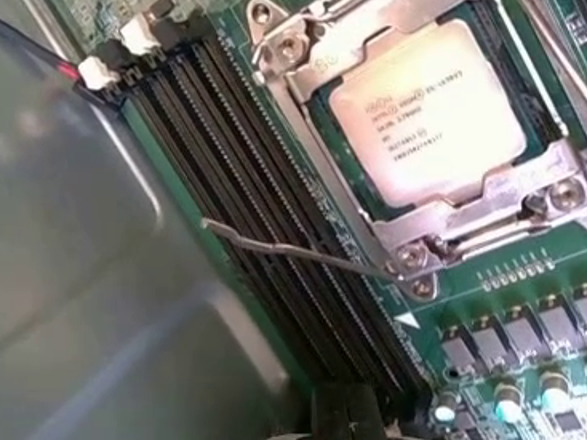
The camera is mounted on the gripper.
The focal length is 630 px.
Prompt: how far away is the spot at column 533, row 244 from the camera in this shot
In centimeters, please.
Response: 17.7

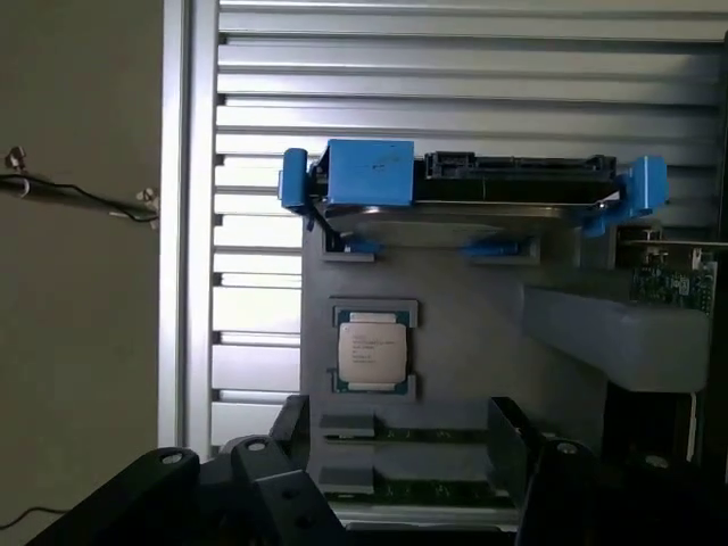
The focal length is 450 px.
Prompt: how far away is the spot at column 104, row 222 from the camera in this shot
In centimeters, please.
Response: 112.0

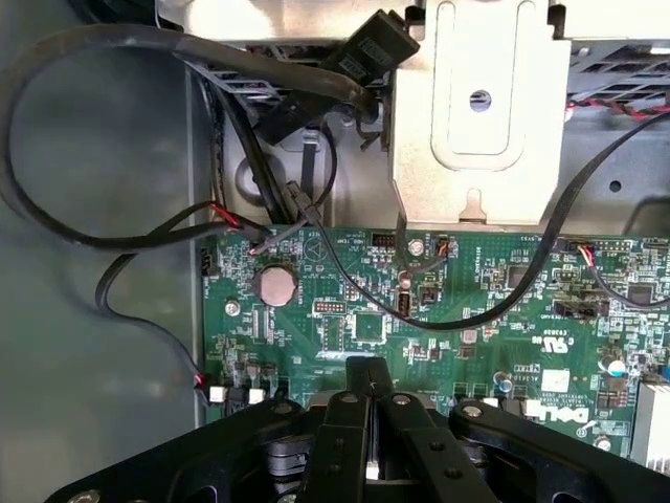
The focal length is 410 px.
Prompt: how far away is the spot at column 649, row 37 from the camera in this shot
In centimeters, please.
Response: 11.7

